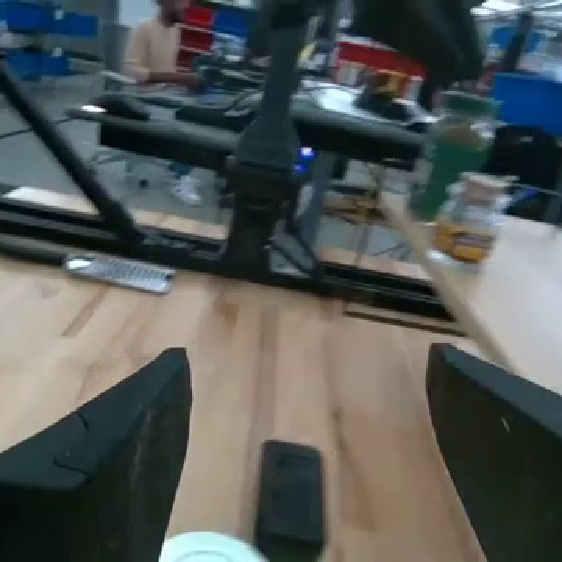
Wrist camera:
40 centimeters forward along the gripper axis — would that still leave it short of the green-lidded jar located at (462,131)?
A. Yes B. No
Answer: B
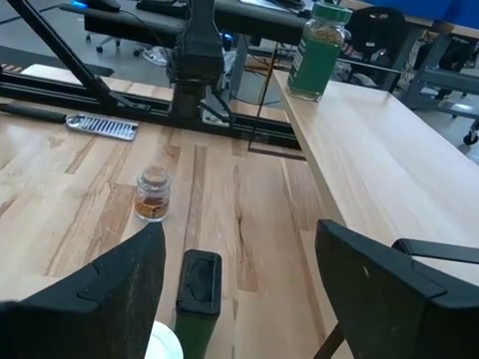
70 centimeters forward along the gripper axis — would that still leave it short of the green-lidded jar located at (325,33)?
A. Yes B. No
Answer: B
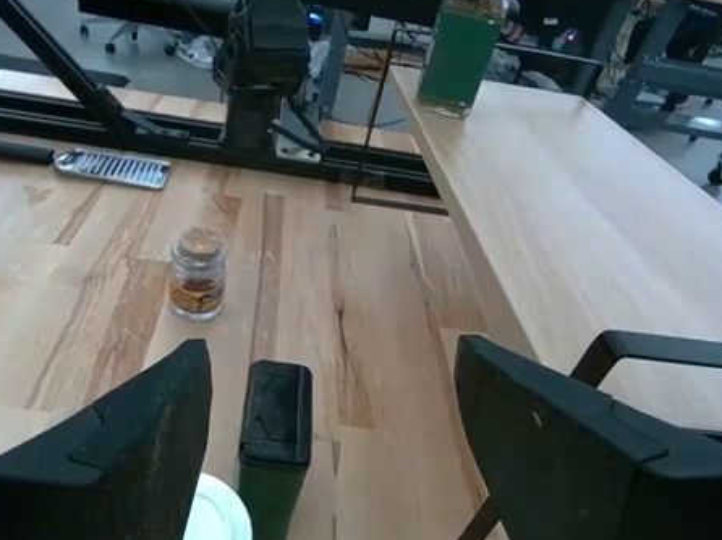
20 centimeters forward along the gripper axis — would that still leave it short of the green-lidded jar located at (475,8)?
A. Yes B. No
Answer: A
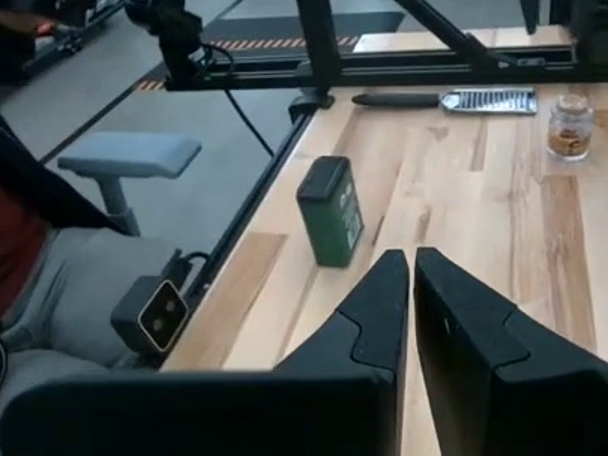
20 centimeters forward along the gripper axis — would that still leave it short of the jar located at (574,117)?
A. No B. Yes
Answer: B
